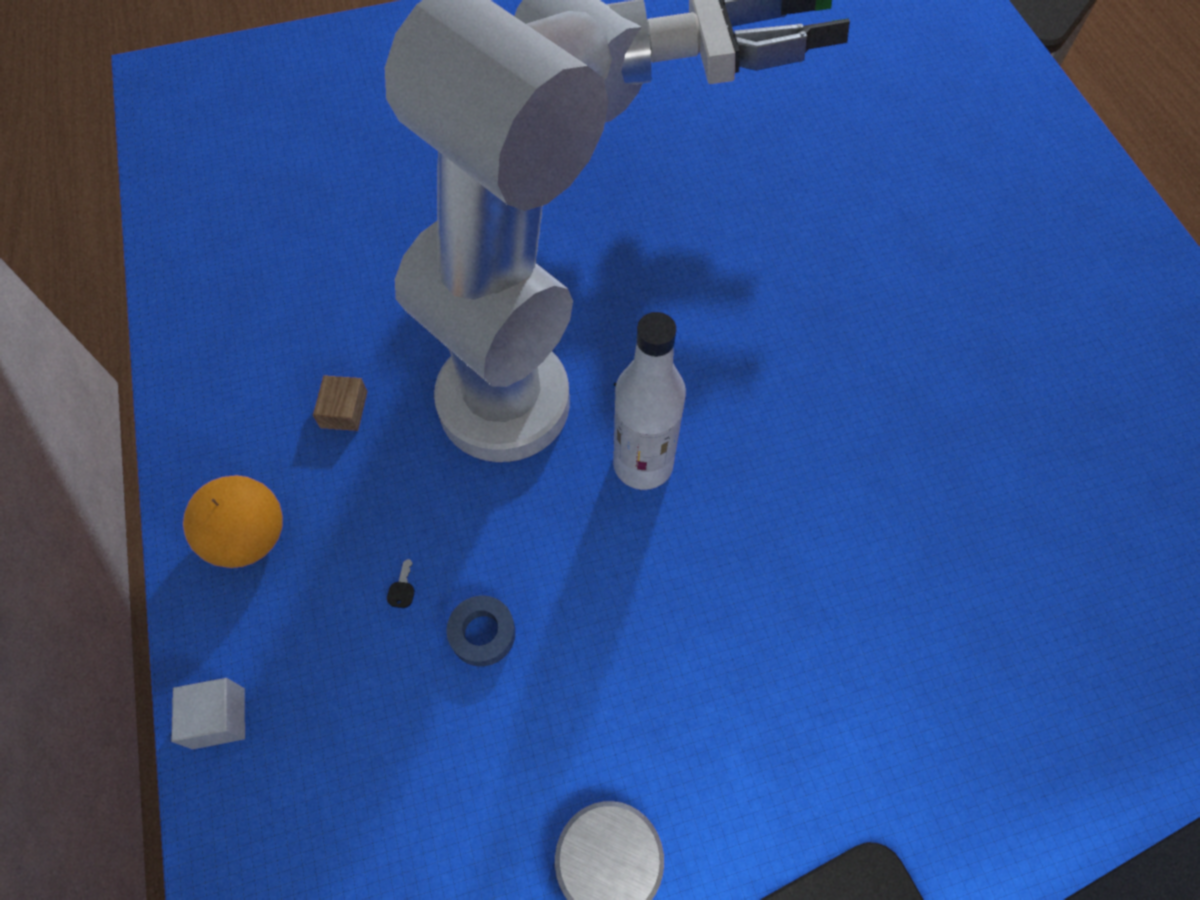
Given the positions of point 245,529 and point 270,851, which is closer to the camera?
point 270,851

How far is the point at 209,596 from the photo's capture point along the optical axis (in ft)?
2.655

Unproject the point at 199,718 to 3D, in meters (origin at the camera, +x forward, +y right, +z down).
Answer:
(0.717, -0.328, 0.220)

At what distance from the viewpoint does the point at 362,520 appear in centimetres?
84.4

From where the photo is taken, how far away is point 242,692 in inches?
30.08

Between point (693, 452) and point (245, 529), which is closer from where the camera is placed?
point (245, 529)

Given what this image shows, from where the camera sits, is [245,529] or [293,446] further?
[293,446]

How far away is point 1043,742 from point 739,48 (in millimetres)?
701

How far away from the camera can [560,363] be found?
34.90 inches

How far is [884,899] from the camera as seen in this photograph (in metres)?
0.688

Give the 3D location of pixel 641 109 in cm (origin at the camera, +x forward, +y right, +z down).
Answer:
(109.5, 5.2, -42.5)

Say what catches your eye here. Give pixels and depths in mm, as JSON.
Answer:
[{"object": "block", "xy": [340, 403], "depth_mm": 870}]

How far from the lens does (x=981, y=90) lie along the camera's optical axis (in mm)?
1110

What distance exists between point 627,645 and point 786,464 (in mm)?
242

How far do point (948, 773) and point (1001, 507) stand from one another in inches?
10.30

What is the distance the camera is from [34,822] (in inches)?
42.83

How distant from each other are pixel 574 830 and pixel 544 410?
0.380m

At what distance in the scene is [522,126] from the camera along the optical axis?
1.772ft
